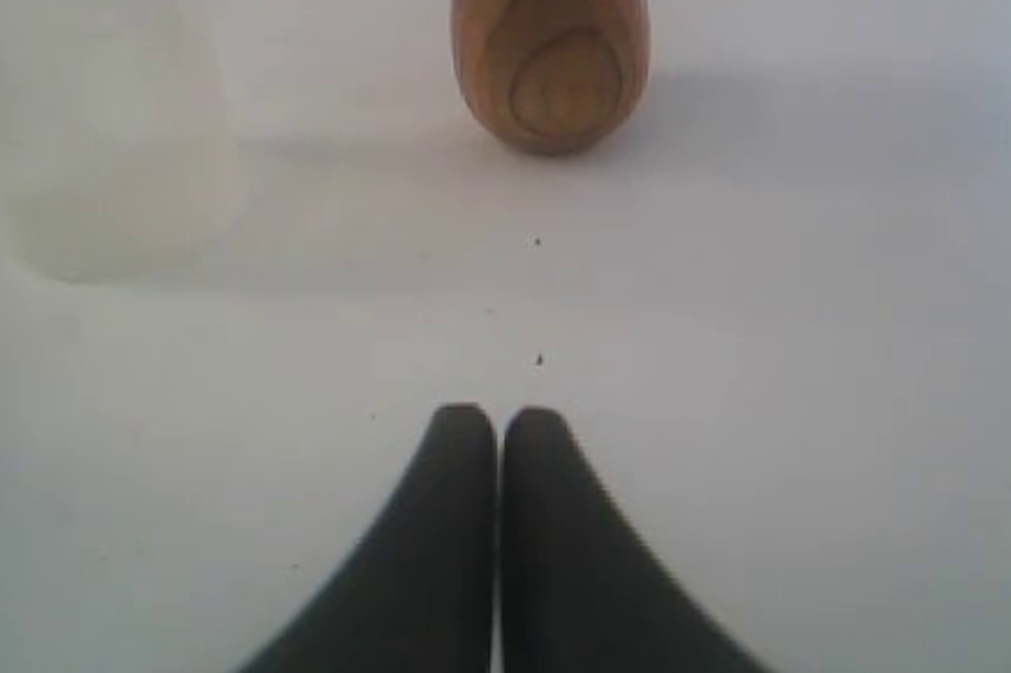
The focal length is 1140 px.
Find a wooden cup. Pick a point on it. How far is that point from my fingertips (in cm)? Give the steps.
Where the fingertips would meet: pixel (497, 538), depth ≈ 12.0 cm
Wooden cup: pixel (549, 24), depth ≈ 41.9 cm
Forward = object depth - fingertip depth = 41.9 - 12.0 = 29.9 cm
Right of the fingertips ≈ 2.3 cm
Down from the fingertips ≈ -10.5 cm
Distance = √(forward² + right² + down²) = √(29.9² + 2.3² + (-10.5)²) = 31.8 cm
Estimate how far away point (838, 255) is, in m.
0.407
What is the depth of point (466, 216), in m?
0.447
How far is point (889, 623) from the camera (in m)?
0.289
